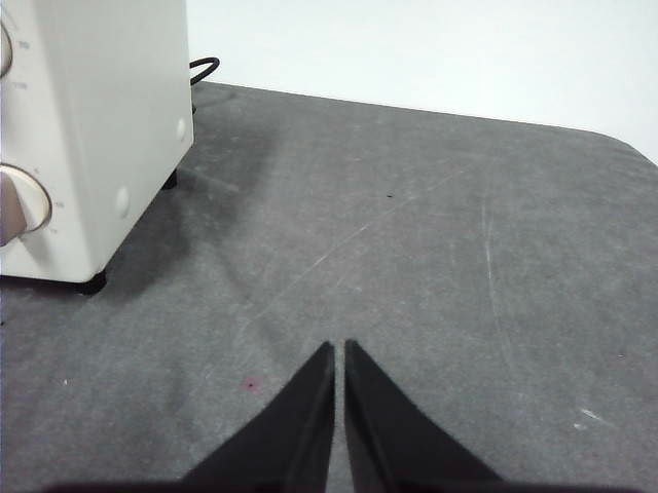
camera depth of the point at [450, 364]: 278 millimetres
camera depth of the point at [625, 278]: 380 millimetres
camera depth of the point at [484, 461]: 228 millimetres
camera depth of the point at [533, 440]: 241 millimetres
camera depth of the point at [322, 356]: 109 millimetres
